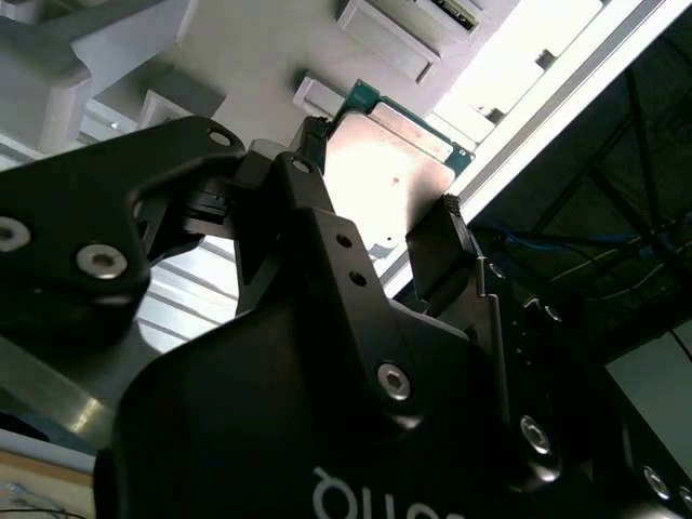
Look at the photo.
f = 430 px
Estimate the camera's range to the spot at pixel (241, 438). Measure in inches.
2.3 inches
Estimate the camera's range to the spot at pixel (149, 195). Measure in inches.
3.3 inches
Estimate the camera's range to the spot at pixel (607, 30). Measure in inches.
9.2 inches
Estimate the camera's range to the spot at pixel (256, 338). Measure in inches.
2.8 inches
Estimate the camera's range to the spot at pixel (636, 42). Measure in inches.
9.2 inches
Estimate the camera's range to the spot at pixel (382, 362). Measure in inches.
2.7 inches
